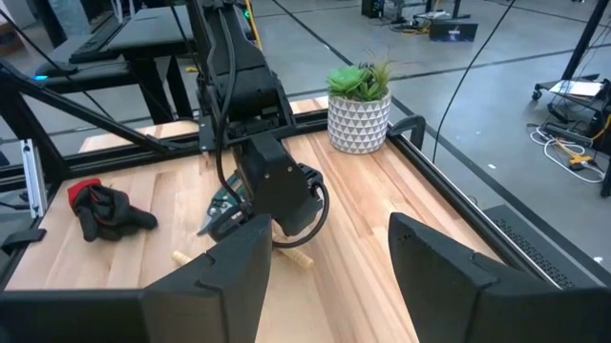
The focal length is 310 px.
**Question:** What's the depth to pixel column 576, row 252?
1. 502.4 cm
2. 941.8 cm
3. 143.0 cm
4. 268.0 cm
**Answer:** 3.

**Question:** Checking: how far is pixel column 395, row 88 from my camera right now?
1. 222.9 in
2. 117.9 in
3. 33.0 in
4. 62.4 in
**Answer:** 2.

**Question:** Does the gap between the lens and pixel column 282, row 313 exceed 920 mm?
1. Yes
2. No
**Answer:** 2.

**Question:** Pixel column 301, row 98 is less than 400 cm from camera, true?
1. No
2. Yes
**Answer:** 2.

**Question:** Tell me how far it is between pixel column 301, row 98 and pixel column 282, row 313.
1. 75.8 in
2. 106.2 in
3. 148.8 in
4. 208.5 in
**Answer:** 2.

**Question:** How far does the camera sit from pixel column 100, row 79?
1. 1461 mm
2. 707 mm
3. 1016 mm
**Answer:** 3.

